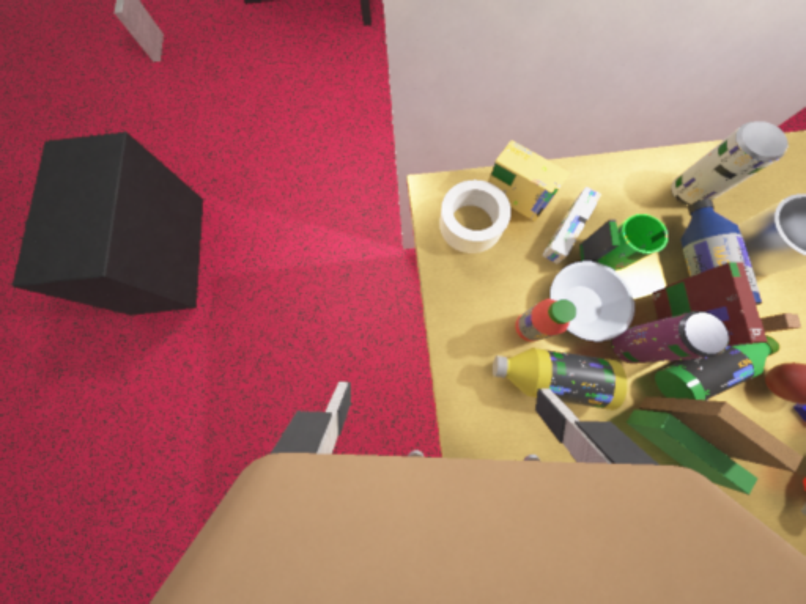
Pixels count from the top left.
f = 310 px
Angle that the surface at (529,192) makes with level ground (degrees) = 90
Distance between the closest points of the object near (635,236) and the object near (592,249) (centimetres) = 1.3
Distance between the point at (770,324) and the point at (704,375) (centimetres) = 15.0
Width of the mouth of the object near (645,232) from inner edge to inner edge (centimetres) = 5.8
